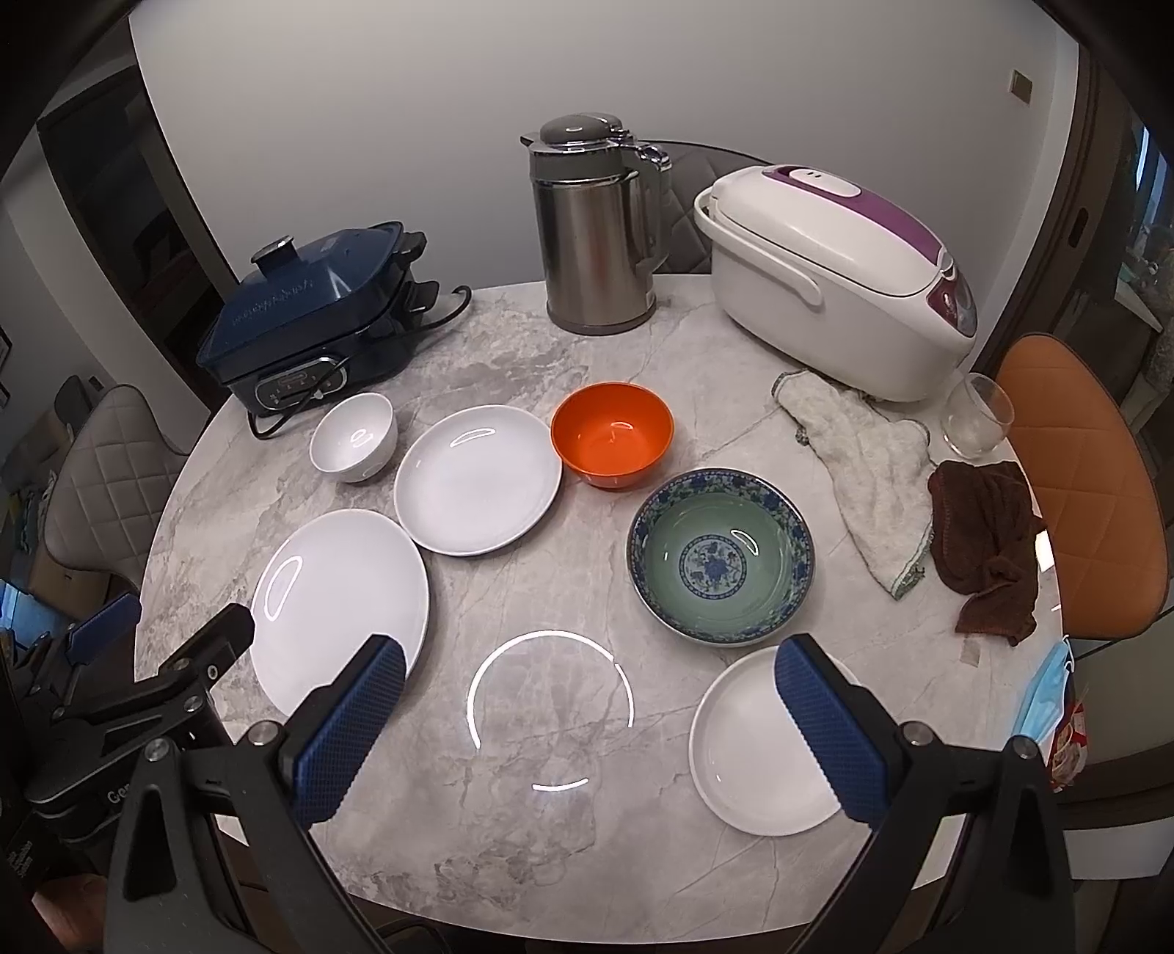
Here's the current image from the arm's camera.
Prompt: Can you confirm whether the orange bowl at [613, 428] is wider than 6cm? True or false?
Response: true

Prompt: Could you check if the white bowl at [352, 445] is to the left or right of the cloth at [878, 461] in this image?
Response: left

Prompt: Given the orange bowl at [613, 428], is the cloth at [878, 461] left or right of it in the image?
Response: right

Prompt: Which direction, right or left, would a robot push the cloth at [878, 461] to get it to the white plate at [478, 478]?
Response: left

